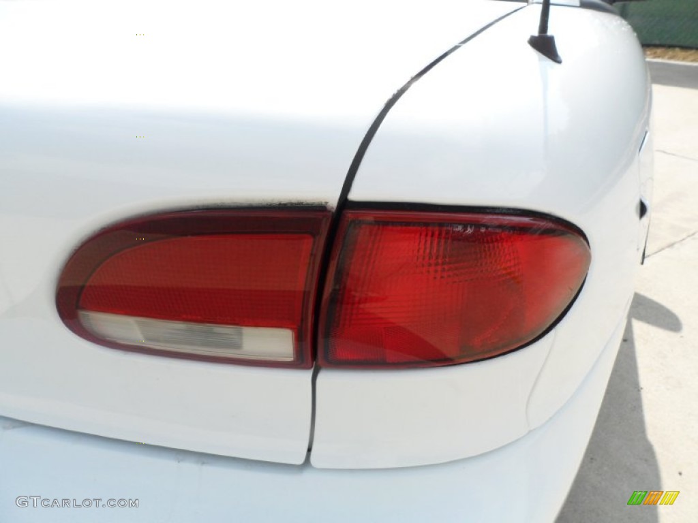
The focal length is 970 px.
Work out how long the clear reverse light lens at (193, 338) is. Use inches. About 8 inches.
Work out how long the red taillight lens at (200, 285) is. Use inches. About 9 inches.
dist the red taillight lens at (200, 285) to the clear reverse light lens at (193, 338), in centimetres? Around 5 centimetres, point to point.
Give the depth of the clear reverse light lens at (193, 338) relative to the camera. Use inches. 35 inches or so.
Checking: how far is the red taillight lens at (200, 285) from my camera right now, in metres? Estimated at 0.85 metres.
